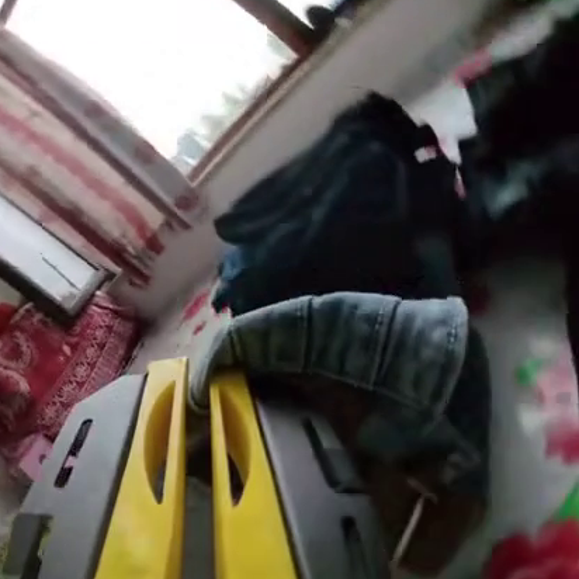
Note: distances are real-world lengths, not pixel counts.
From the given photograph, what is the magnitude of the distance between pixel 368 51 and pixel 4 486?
9.590 feet

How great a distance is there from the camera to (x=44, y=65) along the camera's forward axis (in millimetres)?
1583

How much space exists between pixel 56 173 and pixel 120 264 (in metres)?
0.644

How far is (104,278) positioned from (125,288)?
21.9 centimetres

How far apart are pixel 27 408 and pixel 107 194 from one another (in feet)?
4.017

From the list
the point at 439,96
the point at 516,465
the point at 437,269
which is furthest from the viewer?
the point at 439,96

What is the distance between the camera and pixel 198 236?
2.102 metres

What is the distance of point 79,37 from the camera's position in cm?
175.2

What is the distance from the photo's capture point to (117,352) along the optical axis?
213.8 centimetres

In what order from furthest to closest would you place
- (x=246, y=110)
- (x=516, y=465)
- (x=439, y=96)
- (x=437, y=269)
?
(x=246, y=110), (x=439, y=96), (x=437, y=269), (x=516, y=465)

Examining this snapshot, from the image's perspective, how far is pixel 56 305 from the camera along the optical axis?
1996mm

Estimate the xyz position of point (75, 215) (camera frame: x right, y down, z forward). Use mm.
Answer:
(-1177, -467, 2029)

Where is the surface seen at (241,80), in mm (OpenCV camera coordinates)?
(-194, -1099, 1979)

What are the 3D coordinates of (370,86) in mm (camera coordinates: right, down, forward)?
(409, -936, 1776)

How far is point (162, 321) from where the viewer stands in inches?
88.35

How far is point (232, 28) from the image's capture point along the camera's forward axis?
1847 mm

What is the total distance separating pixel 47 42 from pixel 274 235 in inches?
81.59

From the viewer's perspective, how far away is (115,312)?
2.305 meters

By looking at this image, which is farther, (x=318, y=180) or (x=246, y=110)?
(x=246, y=110)

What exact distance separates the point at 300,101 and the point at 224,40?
52.7cm

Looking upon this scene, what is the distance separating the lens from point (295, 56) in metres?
1.897

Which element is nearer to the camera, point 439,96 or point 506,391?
point 506,391

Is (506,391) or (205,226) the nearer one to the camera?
(506,391)
